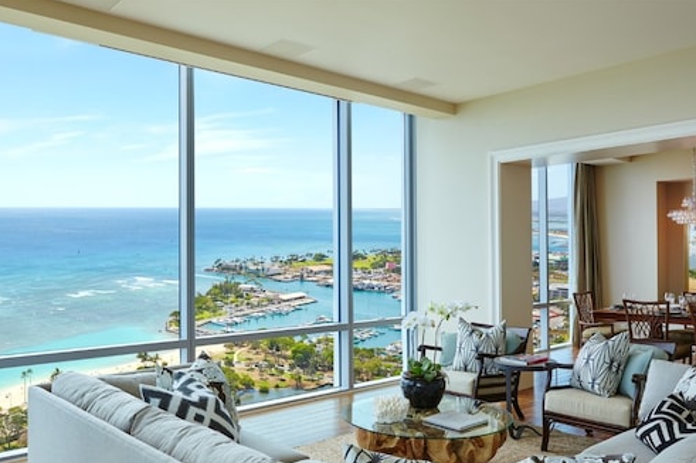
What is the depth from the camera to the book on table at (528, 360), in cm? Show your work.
Edge pixels: (502, 359), (548, 358)
Physical size parallel to the image plane ≈ 38.6 cm
Size in pixels = √((548 − 502)² + (359 − 358)²) = 46 px
Focal length ≈ 600 px
Depth = focal length × physical size / size in pixels = 600 × 38.6 / 46 = 503.5 cm
